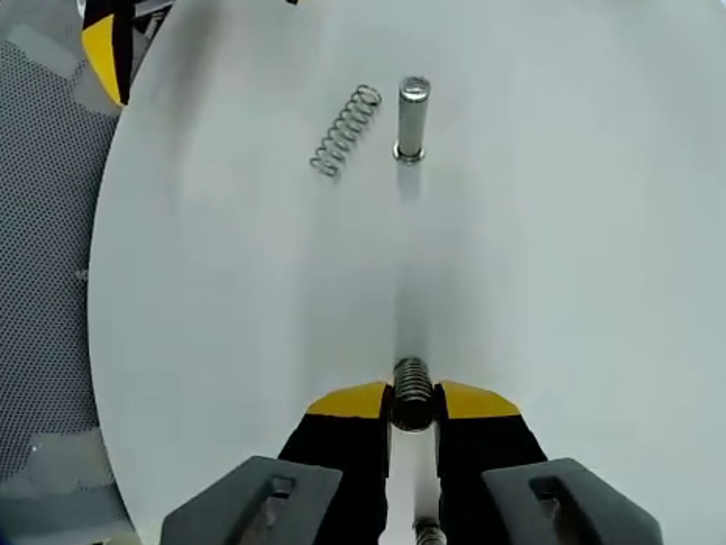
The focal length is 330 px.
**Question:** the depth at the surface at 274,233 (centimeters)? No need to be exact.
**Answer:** 17 cm, roughly.

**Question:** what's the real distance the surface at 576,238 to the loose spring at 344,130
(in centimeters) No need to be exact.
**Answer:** Approximately 14 cm.

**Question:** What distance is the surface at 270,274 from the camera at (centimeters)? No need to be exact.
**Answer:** It's about 16 cm away.

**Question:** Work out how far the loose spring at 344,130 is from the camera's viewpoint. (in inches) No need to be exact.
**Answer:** It's about 7 in away.

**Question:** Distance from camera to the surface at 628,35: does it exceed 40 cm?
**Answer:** No

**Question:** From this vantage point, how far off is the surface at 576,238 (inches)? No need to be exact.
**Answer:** Estimated at 6 in.

